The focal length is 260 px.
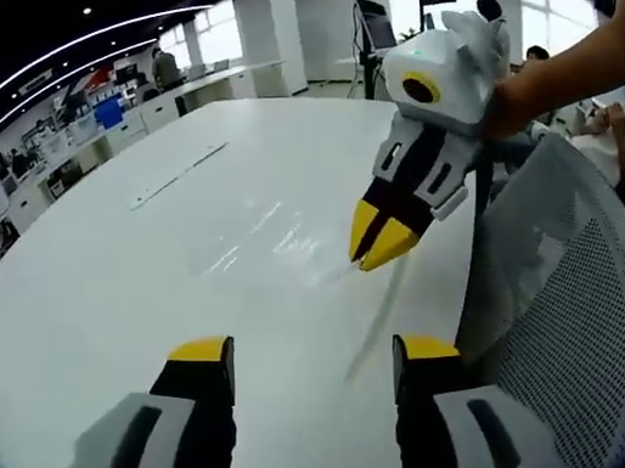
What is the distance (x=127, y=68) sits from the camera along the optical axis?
3.00m

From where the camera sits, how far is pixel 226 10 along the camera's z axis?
12.238 feet

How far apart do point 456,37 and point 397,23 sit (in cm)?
464.9

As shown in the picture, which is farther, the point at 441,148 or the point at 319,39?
the point at 319,39

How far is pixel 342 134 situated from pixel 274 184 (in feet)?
0.79

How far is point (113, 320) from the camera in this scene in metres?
0.25

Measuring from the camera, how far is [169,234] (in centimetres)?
37.4

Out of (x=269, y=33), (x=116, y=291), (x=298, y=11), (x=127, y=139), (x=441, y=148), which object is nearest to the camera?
(x=441, y=148)

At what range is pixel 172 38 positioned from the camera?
453.3cm

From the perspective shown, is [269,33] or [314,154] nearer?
[314,154]

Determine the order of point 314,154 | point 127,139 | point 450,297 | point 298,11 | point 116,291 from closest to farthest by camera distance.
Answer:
point 450,297, point 116,291, point 314,154, point 127,139, point 298,11

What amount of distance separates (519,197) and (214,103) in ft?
4.31

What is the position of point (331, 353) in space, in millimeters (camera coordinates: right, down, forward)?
(17, 109, 217)

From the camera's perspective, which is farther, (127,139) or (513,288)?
(127,139)

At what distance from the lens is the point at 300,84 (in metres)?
4.11

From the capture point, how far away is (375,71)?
850 mm

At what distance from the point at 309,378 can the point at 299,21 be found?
18.081ft

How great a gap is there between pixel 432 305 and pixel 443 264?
0.06 meters

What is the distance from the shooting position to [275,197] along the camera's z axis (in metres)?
0.41

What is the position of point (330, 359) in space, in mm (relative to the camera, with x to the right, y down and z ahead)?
(16, 113, 212)

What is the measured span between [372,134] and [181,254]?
47.1 cm

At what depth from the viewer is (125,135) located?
1.71 m

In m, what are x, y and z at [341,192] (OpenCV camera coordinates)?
(0.045, -0.064, 0.396)
